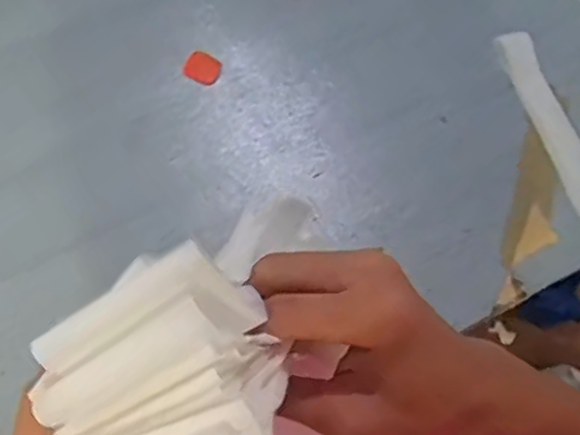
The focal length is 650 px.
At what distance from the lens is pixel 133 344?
0.218 metres

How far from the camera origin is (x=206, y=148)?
778mm

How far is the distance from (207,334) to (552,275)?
2.111ft

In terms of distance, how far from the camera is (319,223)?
75.6cm

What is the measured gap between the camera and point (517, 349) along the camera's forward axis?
149.3 centimetres

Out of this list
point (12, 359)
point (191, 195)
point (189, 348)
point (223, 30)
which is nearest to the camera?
point (189, 348)

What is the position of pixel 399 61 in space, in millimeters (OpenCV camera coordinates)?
(134, -194, 815)

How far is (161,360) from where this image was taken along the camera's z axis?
0.218 m

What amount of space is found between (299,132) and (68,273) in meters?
0.320

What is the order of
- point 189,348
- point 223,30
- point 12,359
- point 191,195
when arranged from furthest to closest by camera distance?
point 223,30, point 191,195, point 12,359, point 189,348

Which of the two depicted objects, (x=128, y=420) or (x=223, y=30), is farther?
(x=223, y=30)

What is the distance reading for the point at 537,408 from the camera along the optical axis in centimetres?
32.2

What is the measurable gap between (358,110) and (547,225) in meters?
0.252

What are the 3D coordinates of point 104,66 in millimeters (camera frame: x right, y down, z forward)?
(-256, -209, 871)

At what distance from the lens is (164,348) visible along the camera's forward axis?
21.7 cm

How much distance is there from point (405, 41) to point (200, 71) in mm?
257

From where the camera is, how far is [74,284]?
0.719m

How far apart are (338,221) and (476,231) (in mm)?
160

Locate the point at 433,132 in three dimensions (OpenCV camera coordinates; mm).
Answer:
(172, -104, 807)

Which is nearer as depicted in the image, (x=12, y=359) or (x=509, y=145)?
(x=12, y=359)

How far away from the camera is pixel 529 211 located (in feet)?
2.606

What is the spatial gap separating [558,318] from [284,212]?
94.5 centimetres
